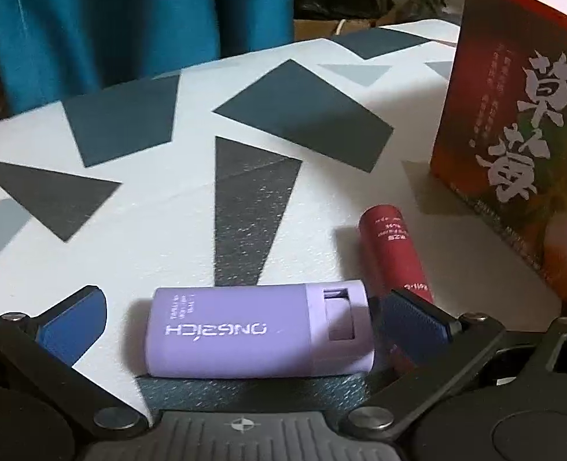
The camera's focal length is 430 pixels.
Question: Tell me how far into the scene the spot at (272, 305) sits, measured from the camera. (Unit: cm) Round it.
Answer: The camera is 17 centimeters from the spot at (272, 305).

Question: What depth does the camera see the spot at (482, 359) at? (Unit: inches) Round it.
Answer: 3 inches or so.

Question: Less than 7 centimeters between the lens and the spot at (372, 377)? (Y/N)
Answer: N

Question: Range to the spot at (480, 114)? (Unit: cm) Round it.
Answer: Estimated at 21 centimeters.

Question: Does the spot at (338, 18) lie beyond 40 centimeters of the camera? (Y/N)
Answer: Y

